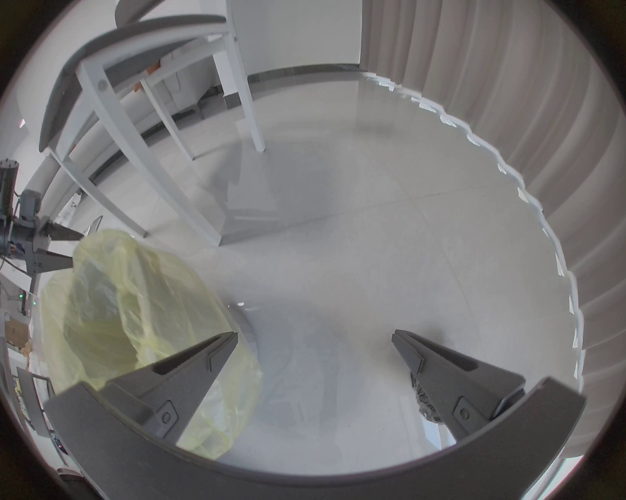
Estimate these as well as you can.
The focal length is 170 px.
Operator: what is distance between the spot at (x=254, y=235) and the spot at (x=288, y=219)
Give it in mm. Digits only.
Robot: 87
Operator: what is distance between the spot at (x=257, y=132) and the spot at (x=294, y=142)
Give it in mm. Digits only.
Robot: 139
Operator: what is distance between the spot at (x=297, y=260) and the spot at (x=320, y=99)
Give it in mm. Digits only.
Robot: 985
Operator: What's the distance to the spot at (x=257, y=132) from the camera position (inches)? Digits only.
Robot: 18.4
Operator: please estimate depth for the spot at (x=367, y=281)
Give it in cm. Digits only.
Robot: 31.9
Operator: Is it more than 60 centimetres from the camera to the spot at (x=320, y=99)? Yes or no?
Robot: yes
